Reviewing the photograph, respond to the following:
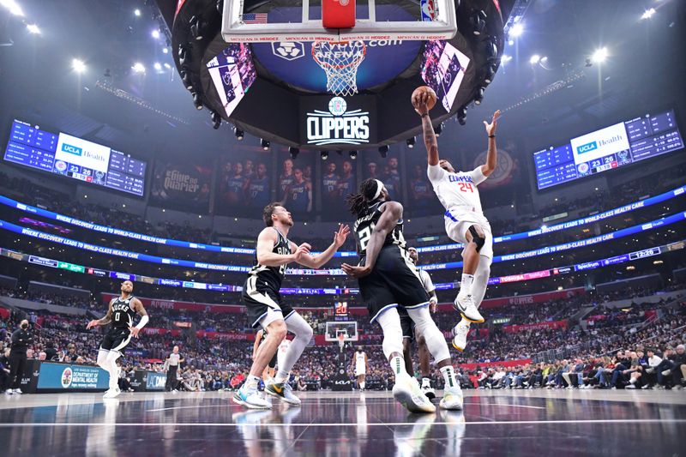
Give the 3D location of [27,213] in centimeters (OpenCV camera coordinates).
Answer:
(-2415, -112, 3372)

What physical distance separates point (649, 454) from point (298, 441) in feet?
4.72

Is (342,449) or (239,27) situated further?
(239,27)

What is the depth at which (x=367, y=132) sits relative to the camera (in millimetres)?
8922

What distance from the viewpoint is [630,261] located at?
37.1 m

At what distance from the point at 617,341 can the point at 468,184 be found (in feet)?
83.2

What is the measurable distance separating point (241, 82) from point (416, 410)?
6.98 m

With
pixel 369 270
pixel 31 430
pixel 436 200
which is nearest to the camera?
pixel 31 430

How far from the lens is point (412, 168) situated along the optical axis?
4584cm

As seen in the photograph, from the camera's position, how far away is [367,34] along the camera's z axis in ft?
17.6

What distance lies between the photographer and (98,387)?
1395 centimetres

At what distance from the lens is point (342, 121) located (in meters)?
8.93

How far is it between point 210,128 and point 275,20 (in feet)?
127

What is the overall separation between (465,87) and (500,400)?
5.26 m

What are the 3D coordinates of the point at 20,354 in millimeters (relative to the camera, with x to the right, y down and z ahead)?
(-7887, 3079, 10750)

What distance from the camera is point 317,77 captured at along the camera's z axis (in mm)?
9211

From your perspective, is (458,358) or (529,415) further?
(458,358)

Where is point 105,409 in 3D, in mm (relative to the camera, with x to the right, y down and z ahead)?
(-2509, 1908, 4641)

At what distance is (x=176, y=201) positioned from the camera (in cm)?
4466

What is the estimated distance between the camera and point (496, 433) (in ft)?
7.33

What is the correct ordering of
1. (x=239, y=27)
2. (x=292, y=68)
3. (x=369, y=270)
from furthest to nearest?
1. (x=292, y=68)
2. (x=239, y=27)
3. (x=369, y=270)

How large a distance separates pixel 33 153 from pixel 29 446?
4058 cm

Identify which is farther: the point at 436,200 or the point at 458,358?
the point at 436,200
